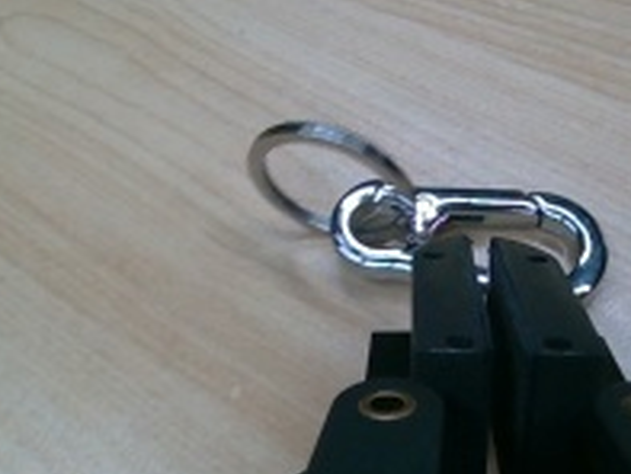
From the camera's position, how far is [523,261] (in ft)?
0.302

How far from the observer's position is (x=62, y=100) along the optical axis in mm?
166

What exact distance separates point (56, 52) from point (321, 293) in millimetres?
94

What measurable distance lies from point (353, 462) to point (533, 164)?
0.086 metres

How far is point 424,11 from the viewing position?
157 mm

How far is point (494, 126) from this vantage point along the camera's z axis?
13.7cm

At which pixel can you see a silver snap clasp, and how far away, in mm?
[472, 219], 110 mm

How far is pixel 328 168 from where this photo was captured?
0.141 meters

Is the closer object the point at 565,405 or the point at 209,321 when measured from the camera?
the point at 565,405

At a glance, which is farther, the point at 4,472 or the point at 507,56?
the point at 507,56

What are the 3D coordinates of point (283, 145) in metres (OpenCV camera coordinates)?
(-0.006, -0.018, 0.146)

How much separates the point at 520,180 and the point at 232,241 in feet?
0.184

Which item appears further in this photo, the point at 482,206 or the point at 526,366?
the point at 482,206

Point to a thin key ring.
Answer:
(305, 168)

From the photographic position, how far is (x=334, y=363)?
0.391 ft

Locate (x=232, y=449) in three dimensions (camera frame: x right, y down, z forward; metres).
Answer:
(-0.013, 0.035, 0.116)

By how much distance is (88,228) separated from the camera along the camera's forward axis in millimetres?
146

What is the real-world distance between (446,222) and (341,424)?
52 millimetres

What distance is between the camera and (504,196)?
0.107 metres
